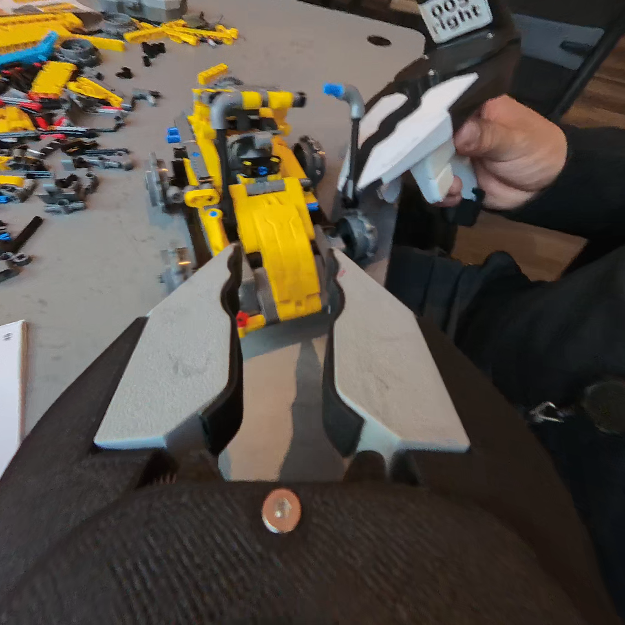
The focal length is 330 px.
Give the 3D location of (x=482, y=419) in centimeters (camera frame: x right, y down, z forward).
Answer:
(3.4, 2.1, 7.3)

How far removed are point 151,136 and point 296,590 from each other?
0.316 meters

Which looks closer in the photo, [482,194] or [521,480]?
[521,480]

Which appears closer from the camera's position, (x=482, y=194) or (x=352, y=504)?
(x=352, y=504)

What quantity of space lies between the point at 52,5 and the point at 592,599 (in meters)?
0.610

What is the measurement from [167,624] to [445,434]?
53 mm

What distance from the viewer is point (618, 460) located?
0.180m

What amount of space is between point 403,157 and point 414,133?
16 mm

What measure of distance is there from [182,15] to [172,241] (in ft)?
1.188

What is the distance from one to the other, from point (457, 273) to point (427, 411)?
34.1cm

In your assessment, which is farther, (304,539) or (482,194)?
(482,194)

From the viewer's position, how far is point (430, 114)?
0.586ft

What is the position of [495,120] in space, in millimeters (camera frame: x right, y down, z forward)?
(121, -131, 221)

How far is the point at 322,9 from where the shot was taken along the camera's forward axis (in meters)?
0.462

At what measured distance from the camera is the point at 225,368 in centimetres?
7.8

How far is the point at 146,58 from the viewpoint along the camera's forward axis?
30.4 cm

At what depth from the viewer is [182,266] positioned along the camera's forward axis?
6.70 inches

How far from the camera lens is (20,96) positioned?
0.246 meters

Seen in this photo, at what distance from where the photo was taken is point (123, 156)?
23.0 cm

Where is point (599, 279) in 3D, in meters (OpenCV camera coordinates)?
(0.185, -0.024, 0.232)

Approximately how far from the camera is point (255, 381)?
0.589 ft
